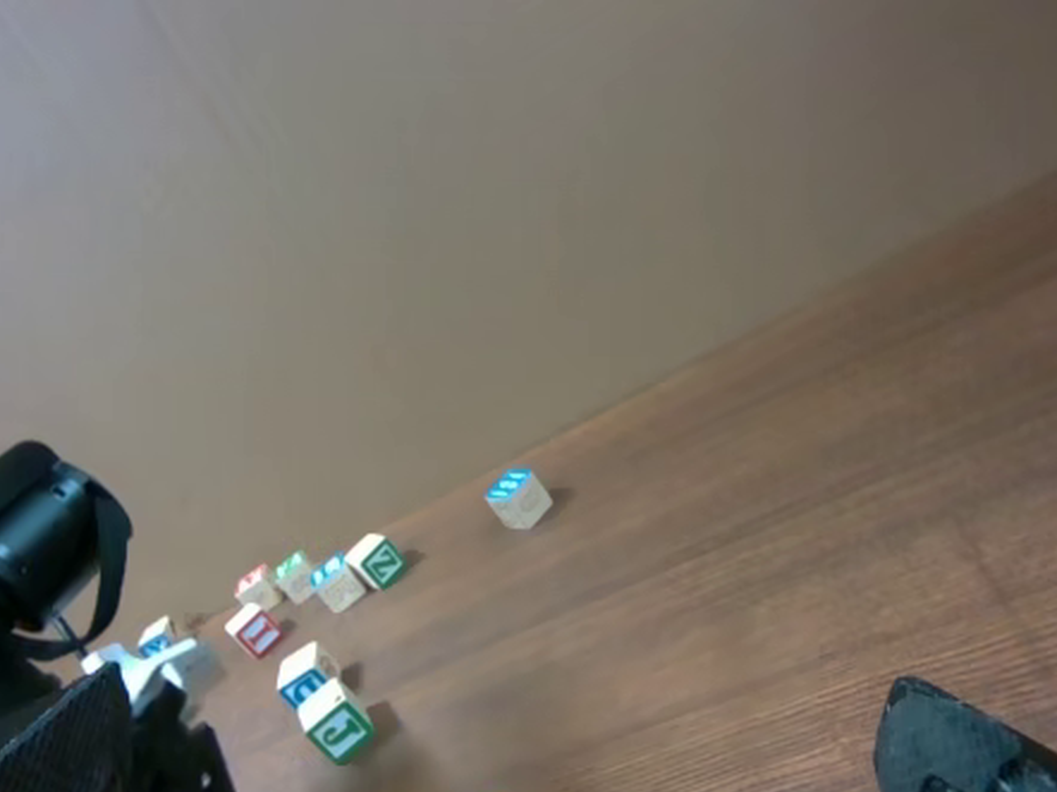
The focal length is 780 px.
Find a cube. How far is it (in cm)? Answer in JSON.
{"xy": [333, 719], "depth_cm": 43.8}
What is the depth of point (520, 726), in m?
0.383
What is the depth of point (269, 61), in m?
0.537
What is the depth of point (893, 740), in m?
0.092
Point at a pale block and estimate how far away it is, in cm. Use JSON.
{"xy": [307, 668], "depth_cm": 49.3}
